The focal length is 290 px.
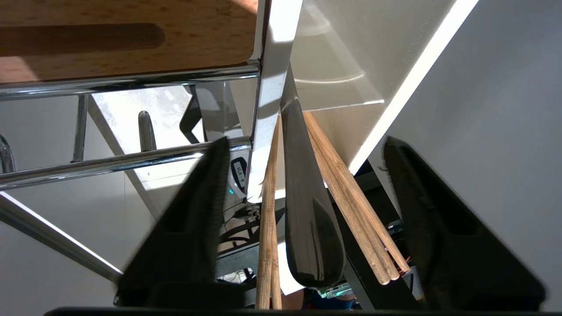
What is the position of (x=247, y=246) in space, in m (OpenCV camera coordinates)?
(-0.044, 0.119, 0.409)

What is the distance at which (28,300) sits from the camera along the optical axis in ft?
1.197

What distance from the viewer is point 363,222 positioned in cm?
18.2

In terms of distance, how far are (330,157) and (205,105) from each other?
450 mm

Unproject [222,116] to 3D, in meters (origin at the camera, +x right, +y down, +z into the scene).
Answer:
(-0.118, -0.097, 0.610)

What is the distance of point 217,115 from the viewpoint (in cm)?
60.8

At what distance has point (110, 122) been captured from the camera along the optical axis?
0.857 m

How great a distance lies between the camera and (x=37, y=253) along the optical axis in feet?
1.319

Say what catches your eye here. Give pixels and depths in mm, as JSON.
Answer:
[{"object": "chopsticks", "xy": [347, 189], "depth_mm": 186}, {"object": "silver fork", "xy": [302, 197], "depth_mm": 96}]

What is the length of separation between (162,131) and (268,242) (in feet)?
2.958

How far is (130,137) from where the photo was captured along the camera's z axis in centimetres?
93.5

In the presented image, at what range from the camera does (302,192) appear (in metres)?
0.097

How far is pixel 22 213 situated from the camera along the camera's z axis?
39.0 cm

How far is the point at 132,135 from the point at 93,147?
0.711 ft
